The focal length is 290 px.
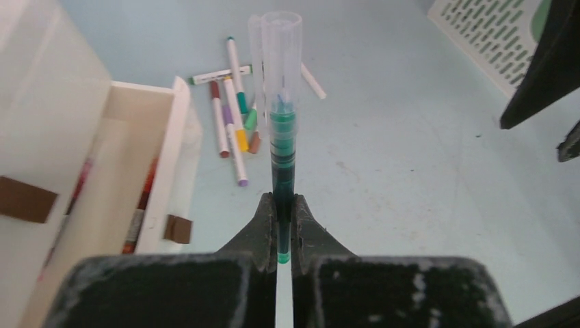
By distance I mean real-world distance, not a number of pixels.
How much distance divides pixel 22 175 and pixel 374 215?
14.25 inches

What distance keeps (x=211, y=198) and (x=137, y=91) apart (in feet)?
0.55

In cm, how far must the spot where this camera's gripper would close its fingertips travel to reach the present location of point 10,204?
15.7

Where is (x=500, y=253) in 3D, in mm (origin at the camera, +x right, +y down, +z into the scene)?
(289, 123, 403)

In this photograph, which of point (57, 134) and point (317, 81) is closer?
point (57, 134)

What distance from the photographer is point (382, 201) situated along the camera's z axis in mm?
410

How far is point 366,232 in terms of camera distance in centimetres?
39.2

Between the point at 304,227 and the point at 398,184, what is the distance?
358 mm

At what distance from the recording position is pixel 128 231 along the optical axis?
0.27 metres

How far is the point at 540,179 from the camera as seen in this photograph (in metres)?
0.45

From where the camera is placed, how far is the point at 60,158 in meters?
0.20

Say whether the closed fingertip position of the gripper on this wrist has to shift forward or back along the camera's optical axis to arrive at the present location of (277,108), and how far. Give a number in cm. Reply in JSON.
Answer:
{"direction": "back", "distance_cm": 5.1}

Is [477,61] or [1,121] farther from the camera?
[477,61]

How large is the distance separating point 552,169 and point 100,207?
0.63 metres

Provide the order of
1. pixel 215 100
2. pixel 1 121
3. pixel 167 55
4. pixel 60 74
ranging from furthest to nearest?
1. pixel 167 55
2. pixel 215 100
3. pixel 60 74
4. pixel 1 121

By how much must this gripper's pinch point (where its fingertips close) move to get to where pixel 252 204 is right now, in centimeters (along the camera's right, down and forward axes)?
(-5.0, 3.4, 23.9)

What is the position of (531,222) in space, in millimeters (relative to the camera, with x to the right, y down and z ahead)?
(351, 84, 425)

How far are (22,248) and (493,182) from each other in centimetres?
53.9

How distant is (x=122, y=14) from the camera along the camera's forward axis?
474 millimetres

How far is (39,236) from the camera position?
18.8 centimetres

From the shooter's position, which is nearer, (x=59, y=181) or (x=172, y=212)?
(x=59, y=181)

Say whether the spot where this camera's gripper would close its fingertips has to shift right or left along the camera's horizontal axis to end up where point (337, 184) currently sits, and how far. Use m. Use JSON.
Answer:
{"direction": "right", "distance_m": 0.066}

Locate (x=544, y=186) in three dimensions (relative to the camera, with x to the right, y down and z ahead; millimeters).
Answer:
(389, 34, 448)

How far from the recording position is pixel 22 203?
17.0 cm

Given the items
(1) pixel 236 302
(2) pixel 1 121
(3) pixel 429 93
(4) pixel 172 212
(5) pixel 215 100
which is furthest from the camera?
(3) pixel 429 93

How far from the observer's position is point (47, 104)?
0.610ft

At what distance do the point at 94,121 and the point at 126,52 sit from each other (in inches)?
10.60
